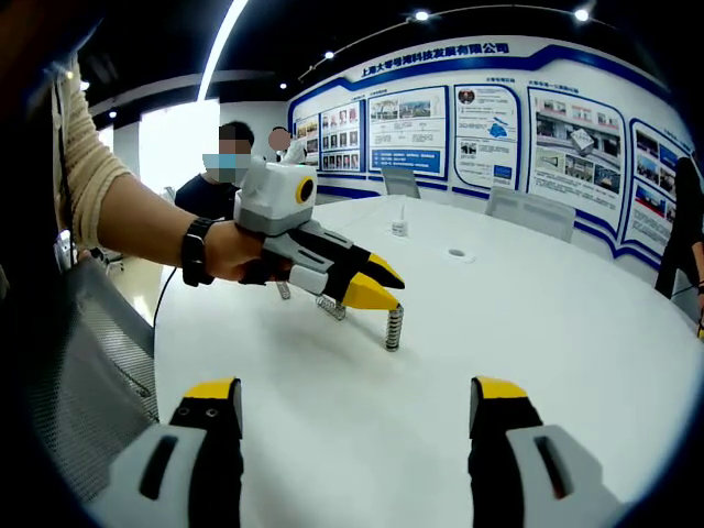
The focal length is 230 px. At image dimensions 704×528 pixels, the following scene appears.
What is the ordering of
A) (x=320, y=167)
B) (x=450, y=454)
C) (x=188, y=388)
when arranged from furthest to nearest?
(x=320, y=167), (x=188, y=388), (x=450, y=454)

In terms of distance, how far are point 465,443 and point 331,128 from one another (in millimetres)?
3919

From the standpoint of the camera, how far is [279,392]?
0.635 feet

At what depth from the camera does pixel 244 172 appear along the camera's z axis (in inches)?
6.53

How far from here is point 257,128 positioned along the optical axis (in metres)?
3.77

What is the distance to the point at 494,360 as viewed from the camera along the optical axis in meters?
0.22

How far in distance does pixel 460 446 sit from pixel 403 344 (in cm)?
13.5

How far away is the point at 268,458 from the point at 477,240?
66.8 centimetres

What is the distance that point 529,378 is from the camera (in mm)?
184

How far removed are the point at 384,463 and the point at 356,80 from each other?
362.9 centimetres

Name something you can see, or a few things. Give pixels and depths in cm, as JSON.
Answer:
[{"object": "spring", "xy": [394, 328], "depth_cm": 23.4}]

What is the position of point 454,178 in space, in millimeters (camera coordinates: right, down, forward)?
(986, -939, 2047)

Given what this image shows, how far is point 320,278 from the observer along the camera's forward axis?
0.19 m

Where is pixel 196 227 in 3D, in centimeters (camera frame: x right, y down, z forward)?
(-16.7, -4.7, 19.8)

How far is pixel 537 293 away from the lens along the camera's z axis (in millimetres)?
338

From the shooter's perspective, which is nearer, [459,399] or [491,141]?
[459,399]

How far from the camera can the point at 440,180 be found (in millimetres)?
2187

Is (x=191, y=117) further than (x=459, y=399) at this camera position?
Yes
